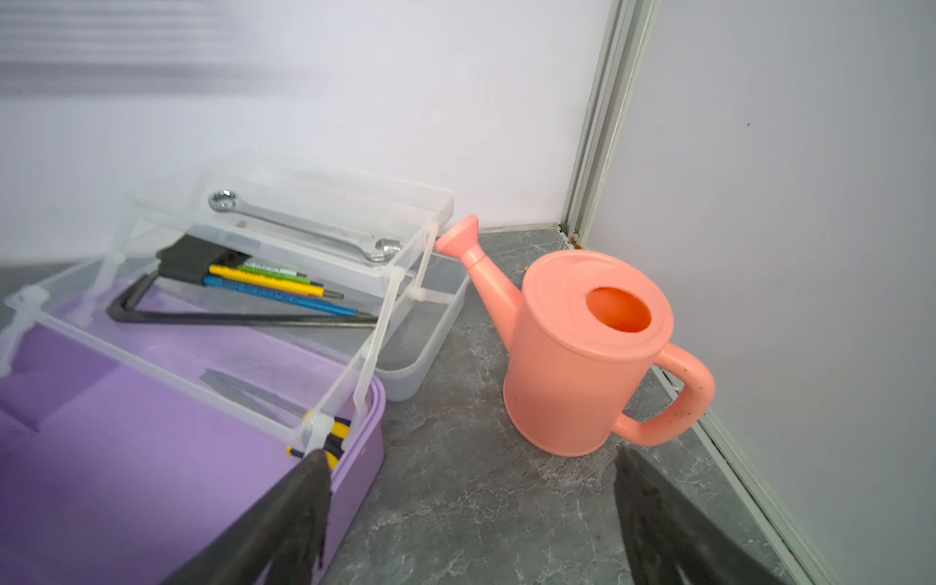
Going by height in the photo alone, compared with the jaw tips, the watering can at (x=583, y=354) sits higher.
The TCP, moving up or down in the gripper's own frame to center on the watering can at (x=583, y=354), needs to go 3.0 centimeters down.
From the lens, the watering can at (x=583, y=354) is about 19.0 centimeters away.
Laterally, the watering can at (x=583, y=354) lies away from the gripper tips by 6.5 centimeters right.
